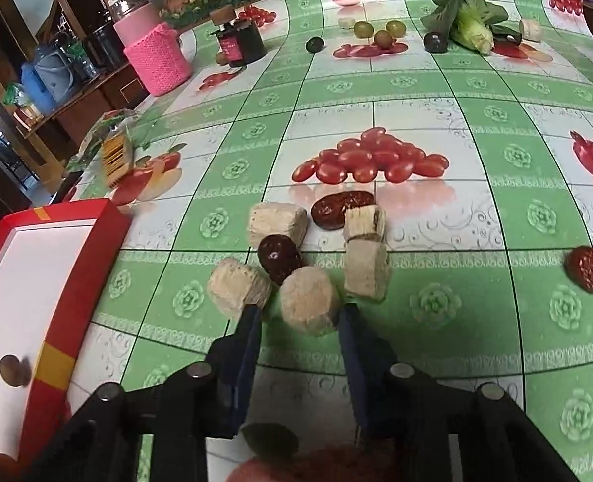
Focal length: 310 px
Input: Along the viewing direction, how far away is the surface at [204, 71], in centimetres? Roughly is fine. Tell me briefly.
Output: The surface at [204, 71] is at a depth of 41 centimetres.
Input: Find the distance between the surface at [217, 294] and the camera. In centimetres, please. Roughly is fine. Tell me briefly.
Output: The range from the camera to the surface at [217, 294] is 13 centimetres.
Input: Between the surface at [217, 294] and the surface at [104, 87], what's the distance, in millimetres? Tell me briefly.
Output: Taking depth into account, the surface at [217, 294] and the surface at [104, 87] are 1440 millimetres apart.
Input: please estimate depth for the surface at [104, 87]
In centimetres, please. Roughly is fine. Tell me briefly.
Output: In this image, the depth of the surface at [104, 87] is roughly 105 centimetres.
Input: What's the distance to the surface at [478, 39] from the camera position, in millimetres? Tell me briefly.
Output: The surface at [478, 39] appears at a camera distance of 222 millimetres.
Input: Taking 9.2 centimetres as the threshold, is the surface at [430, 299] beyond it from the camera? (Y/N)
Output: Y
